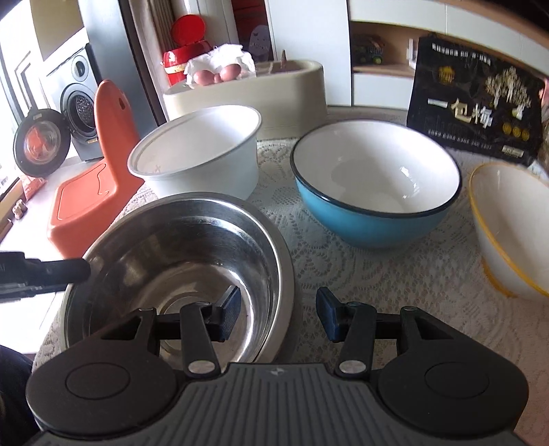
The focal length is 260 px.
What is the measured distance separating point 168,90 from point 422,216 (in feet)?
1.286

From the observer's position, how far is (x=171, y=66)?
97.9 centimetres

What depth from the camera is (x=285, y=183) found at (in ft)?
0.938

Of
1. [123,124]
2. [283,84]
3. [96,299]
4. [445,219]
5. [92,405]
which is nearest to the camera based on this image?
[92,405]

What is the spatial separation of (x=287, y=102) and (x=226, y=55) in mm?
133

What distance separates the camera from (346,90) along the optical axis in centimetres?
132.7

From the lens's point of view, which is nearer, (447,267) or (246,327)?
(246,327)

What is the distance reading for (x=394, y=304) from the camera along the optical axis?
0.560 ft

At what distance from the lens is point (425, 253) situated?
197 millimetres

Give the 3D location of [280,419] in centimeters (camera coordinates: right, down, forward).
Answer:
(0.1, 3.7, 4.0)

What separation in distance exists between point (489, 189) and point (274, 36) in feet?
4.844

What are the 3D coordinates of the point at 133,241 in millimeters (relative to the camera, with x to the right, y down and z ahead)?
(-100, 7, 157)

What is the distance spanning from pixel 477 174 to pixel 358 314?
181 millimetres

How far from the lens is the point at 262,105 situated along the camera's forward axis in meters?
0.319

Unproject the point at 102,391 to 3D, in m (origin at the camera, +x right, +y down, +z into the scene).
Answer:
(-0.039, 0.036, 0.039)

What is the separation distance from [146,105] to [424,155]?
1470mm

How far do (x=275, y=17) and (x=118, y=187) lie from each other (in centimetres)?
126.8

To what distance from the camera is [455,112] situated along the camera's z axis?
270mm

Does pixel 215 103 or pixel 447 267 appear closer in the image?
pixel 447 267

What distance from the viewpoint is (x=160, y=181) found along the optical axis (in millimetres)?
208

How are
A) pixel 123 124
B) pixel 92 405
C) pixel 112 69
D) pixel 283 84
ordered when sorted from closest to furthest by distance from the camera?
pixel 92 405, pixel 283 84, pixel 123 124, pixel 112 69

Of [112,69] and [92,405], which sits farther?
[112,69]

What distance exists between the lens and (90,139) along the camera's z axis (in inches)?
54.59
